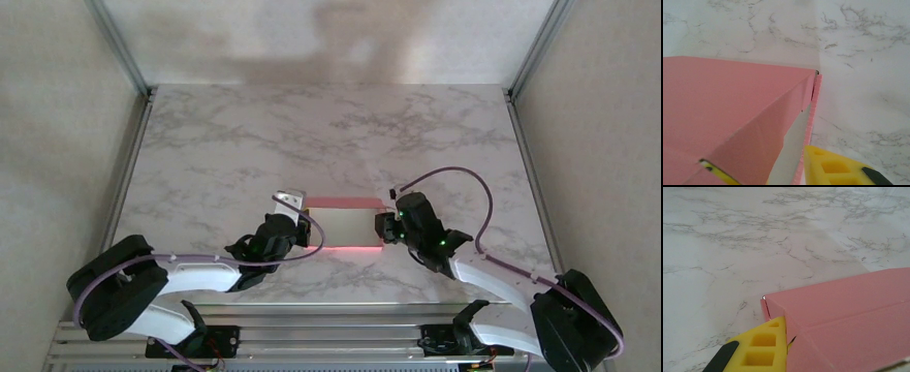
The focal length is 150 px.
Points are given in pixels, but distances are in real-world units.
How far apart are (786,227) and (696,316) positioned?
8.94 inches

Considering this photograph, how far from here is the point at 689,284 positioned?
8.21 inches

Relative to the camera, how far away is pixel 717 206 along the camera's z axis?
1.082 ft

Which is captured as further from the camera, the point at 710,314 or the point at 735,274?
the point at 735,274

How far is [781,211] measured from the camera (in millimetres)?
345

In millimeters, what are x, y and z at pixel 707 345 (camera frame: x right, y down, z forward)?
(-87, 74, 165)

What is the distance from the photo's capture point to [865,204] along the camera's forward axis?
0.412 m

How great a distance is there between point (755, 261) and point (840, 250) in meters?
0.159

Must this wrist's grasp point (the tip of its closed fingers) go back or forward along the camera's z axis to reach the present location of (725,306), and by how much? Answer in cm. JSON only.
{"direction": "forward", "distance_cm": 9.9}

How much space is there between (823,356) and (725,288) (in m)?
0.181

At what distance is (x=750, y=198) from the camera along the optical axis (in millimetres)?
364

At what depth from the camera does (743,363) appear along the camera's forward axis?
0.056m

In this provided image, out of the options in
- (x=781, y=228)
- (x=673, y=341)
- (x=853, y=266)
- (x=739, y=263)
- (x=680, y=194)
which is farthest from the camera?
(x=680, y=194)

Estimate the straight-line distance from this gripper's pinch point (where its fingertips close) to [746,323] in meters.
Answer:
0.105

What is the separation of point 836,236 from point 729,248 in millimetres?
210

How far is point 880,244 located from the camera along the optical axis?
308 millimetres

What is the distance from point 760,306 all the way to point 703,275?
0.098 metres

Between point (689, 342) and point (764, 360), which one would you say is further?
point (689, 342)

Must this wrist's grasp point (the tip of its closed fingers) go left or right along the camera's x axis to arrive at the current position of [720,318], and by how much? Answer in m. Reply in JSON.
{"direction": "left", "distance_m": 0.082}

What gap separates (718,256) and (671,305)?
96mm

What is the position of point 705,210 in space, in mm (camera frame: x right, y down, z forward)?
(-171, -145, 317)

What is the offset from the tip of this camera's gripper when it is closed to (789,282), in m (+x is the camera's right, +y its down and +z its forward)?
(0.004, -0.024, 0.132)

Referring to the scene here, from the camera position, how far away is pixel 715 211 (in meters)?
0.319

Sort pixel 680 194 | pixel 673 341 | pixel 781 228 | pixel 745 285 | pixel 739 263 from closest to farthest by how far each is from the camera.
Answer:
pixel 673 341
pixel 745 285
pixel 739 263
pixel 781 228
pixel 680 194

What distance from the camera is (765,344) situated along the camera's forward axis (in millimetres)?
73

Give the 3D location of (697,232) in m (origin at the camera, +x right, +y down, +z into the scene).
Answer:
(-0.162, -0.086, 0.275)

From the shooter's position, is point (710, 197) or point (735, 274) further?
point (710, 197)
